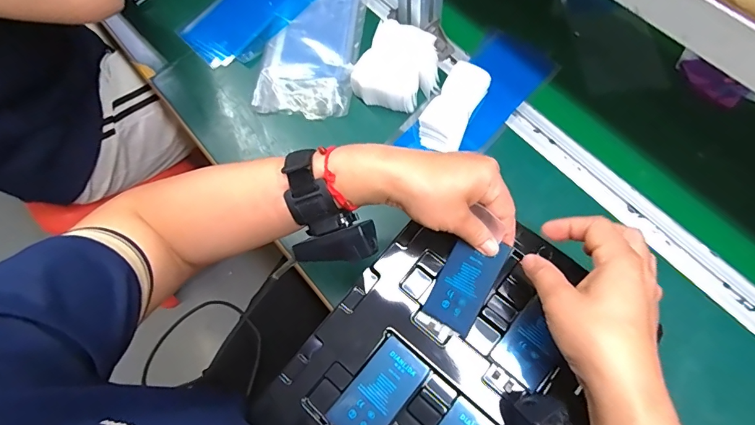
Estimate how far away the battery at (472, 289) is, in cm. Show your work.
Edge pixels: (502, 242), (455, 332)
Actual size ≈ 8.6 cm
Apparent size = sqrt((502 - 455)^2 + (332 - 242)^2) = 102 px
Focal length ≈ 420 px
Depth = focal length * actual size / apparent size = 420 * 8.6 / 102 = 35.4 cm
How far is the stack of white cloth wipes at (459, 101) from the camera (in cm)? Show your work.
Edge pixels: (473, 64), (430, 149)
Actual size ≈ 11.4 cm
Apparent size = sqrt((473 - 430)^2 + (149 - 64)^2) = 95 px
Depth = focal length * actual size / apparent size = 420 * 11.4 / 95 = 50.4 cm
